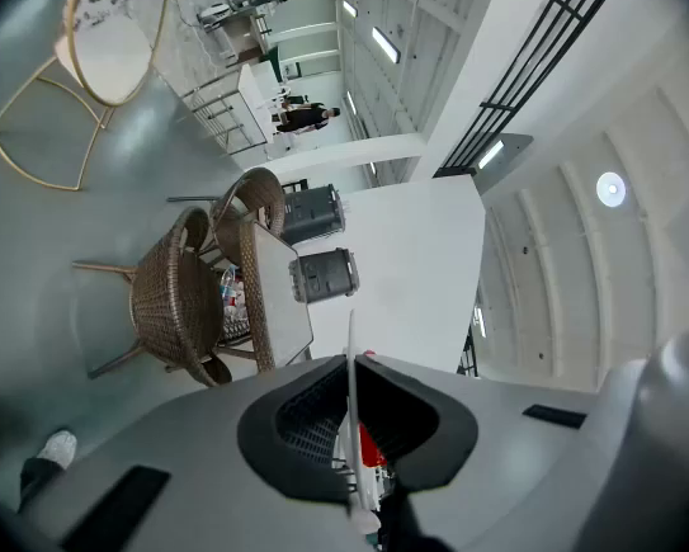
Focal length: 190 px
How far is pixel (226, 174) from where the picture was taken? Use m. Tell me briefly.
From the viewpoint of this photo, pixel (226, 174) is 1.480 metres away.
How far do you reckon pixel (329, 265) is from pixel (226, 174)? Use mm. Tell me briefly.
In the real scene, pixel (329, 265) and pixel (226, 174) are separated by 1388 millimetres, point to point.
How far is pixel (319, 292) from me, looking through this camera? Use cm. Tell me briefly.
The camera is separated from pixel (319, 292) by 208.0 centimetres.
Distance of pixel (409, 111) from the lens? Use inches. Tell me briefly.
In this image, the depth of pixel (409, 111) is roughly 92.8 inches.
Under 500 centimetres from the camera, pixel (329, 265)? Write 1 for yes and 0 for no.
1
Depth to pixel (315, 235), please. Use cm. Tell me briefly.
From the lens, pixel (315, 235) is about 232.9 centimetres away.
